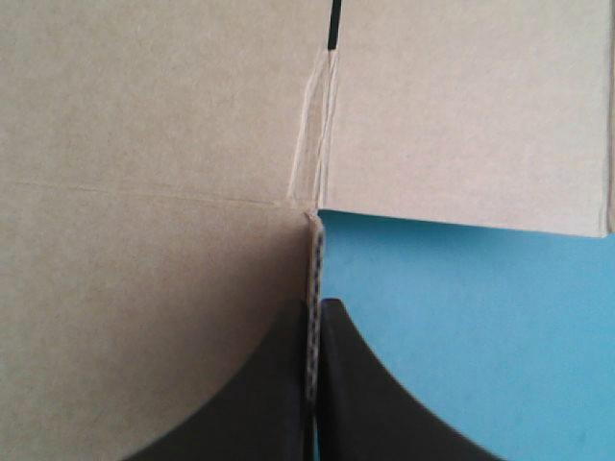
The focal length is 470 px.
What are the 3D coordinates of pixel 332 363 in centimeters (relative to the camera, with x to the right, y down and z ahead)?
(0.5, 2.9, 8.7)

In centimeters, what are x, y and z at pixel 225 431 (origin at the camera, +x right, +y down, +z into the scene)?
(-1.1, 3.1, 6.5)

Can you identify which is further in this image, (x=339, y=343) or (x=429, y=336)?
(x=429, y=336)

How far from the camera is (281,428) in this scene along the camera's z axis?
6.6cm

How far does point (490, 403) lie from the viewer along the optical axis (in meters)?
0.238

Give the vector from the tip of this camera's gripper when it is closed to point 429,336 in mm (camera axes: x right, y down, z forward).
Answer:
(59, 32, 114)

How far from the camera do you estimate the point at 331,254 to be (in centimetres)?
23.4

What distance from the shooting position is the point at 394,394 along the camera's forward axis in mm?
78

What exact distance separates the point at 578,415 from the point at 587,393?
0.040 feet

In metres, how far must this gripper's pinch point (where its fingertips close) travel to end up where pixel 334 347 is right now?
0.030

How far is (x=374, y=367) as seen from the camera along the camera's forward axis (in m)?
0.087

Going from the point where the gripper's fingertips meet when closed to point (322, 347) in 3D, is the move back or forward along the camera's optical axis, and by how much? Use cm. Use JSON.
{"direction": "back", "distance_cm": 2.6}

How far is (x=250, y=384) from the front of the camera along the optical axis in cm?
8.0

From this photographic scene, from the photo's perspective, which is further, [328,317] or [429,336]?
[429,336]

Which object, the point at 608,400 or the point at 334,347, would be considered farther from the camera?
the point at 608,400

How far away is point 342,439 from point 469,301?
19.5 centimetres

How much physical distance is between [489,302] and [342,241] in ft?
0.271

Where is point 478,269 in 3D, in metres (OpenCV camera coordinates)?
(0.088, 0.032, 0.246)

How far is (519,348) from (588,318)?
0.143 feet

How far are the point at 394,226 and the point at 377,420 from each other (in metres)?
0.176

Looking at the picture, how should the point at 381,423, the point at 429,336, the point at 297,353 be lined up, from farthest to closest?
the point at 429,336
the point at 297,353
the point at 381,423

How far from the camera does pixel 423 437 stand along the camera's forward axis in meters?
0.065

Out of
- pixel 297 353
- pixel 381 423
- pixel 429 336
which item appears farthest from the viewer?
pixel 429 336

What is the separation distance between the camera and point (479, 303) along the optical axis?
0.243 meters

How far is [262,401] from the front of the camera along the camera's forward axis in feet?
0.244

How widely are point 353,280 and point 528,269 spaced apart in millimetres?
95
